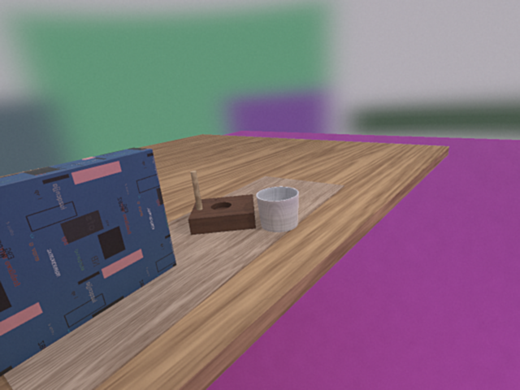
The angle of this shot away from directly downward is 70 degrees.
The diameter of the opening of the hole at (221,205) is 3.4cm.
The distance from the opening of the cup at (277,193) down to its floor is 4.9cm.
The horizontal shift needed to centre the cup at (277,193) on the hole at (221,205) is 9.7cm.
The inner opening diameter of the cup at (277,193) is 6.2cm.
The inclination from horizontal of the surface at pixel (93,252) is 90 degrees.
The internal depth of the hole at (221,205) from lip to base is 1.0cm.
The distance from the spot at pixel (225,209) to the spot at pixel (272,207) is 8.7cm.
